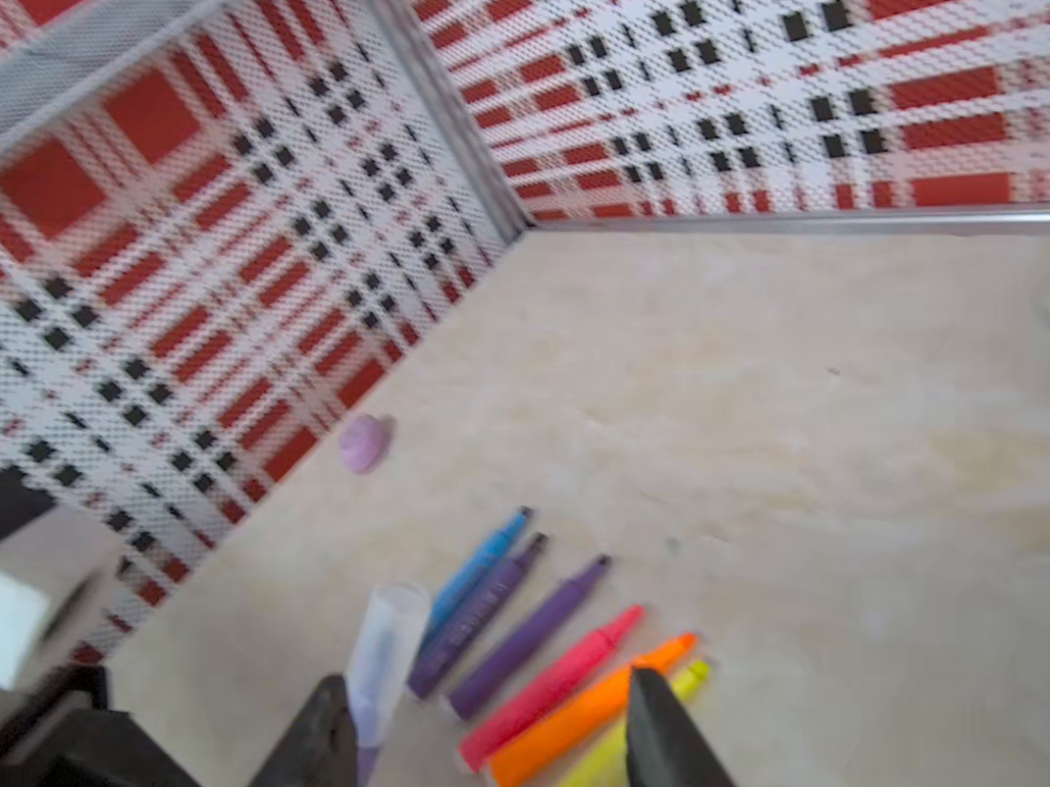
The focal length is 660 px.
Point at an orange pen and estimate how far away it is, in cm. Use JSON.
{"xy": [598, 703], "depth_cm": 33.2}
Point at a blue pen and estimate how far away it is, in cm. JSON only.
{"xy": [506, 535], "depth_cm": 45.3}
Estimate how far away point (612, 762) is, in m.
0.31
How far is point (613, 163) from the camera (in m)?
0.72
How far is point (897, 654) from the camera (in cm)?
28.6
